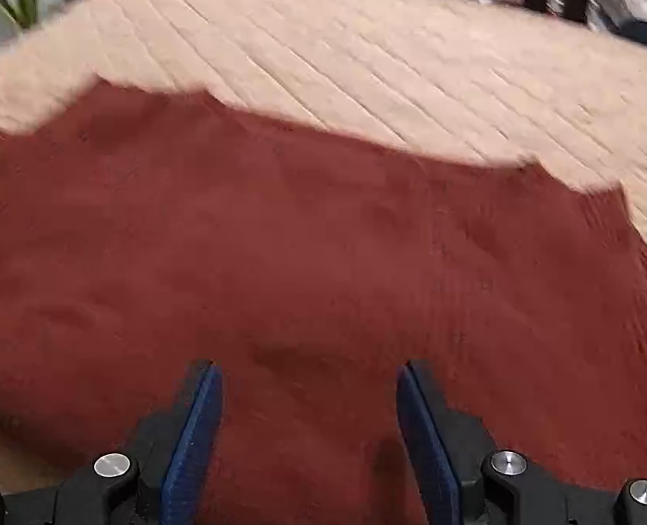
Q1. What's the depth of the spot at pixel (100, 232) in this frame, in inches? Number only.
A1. 7.3

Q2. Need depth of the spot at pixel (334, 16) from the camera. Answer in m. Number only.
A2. 0.377

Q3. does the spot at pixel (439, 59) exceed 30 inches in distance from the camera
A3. Nope.

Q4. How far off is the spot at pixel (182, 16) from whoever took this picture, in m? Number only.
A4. 0.385

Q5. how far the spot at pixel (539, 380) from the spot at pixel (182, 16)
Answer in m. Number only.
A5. 0.411

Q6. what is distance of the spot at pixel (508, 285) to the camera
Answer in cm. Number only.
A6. 17.5

